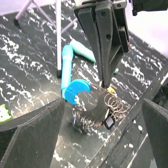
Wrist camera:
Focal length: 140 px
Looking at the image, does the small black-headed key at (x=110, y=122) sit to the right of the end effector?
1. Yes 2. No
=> 1.
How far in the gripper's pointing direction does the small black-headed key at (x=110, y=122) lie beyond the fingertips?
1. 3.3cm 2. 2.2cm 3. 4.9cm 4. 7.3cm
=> 1.
